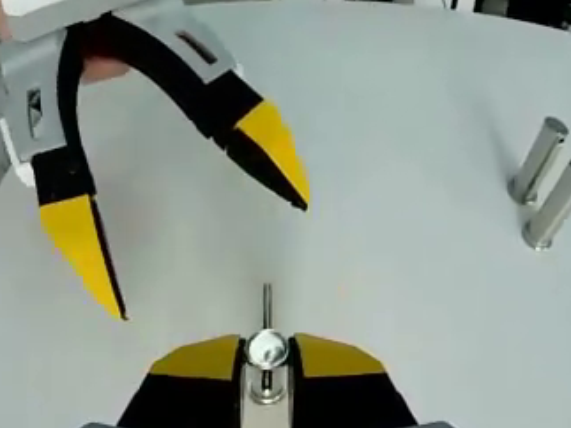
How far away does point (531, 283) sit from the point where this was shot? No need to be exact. about 20 cm
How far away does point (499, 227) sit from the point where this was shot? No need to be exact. about 23 cm
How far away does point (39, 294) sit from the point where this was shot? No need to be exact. about 19 cm
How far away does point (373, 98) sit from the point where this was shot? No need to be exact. about 32 cm
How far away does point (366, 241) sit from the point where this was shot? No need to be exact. about 22 cm
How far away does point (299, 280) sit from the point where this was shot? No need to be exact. about 20 cm
